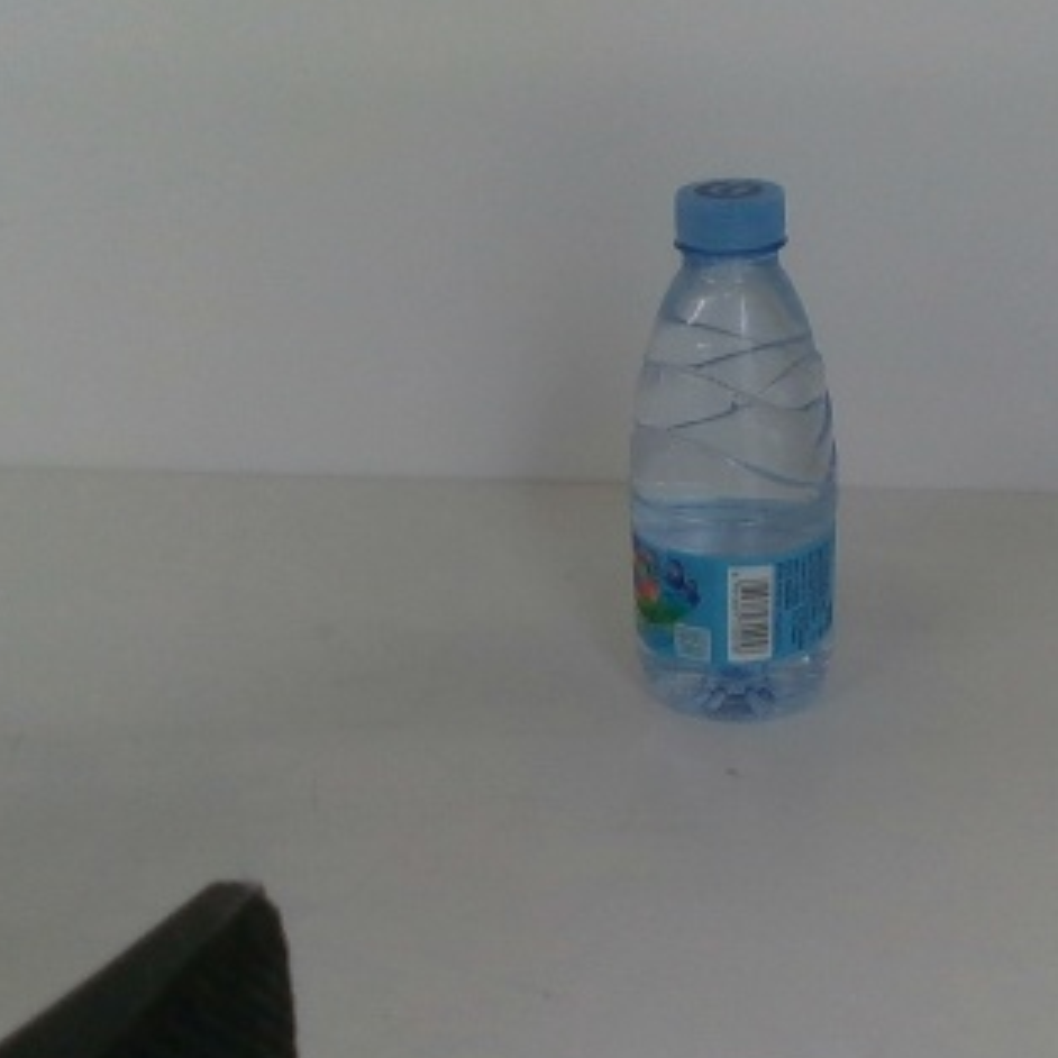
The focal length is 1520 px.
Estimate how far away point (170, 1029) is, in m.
0.093
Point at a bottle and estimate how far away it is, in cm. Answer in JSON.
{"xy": [729, 436], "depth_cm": 45.3}
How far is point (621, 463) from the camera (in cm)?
66.8
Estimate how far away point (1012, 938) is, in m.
0.403
